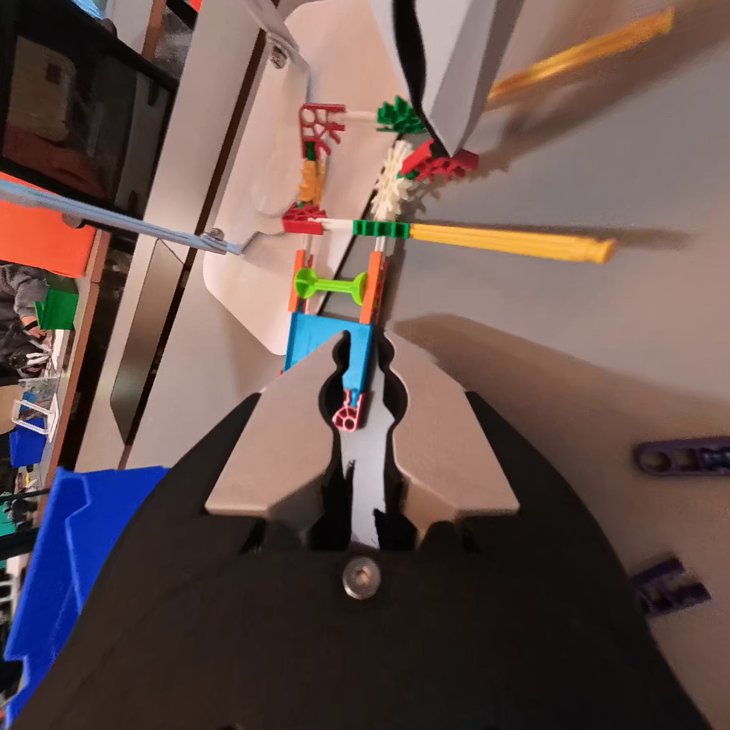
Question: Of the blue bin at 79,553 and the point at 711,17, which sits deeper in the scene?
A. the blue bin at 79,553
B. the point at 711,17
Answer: A

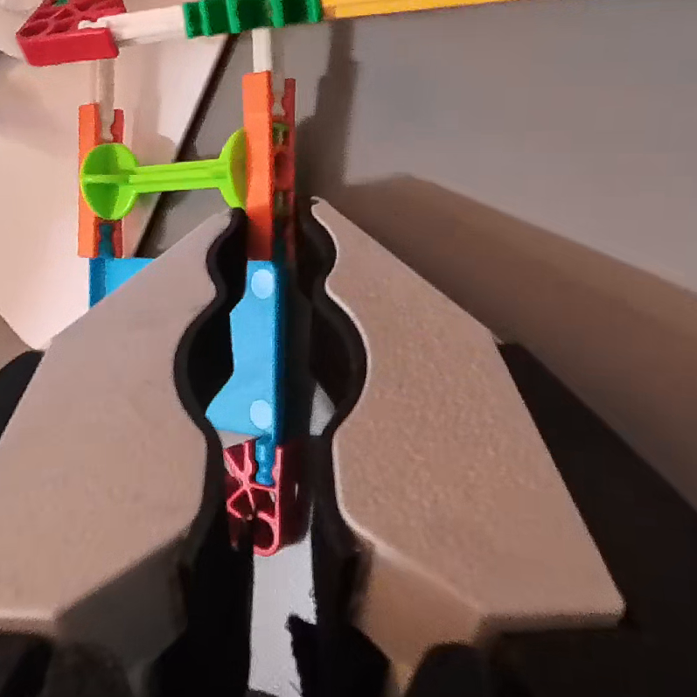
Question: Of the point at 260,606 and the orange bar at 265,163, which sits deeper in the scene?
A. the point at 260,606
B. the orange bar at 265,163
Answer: A

